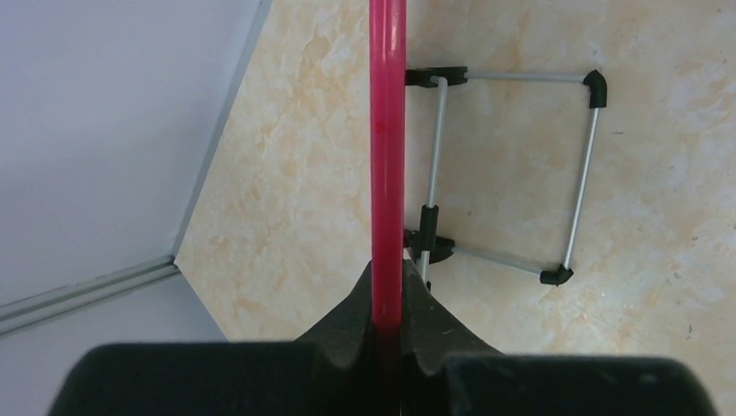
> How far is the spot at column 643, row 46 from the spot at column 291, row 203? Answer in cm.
Straight line: 36.9 cm.
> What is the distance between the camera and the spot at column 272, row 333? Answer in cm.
Roughly 58.0 cm from the viewpoint.
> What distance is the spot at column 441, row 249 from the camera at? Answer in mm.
Depth: 367 mm.
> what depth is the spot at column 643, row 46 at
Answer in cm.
Its depth is about 25.6 cm.
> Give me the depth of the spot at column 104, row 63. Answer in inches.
Estimated at 16.4 in.
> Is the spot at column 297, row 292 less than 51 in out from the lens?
Yes.
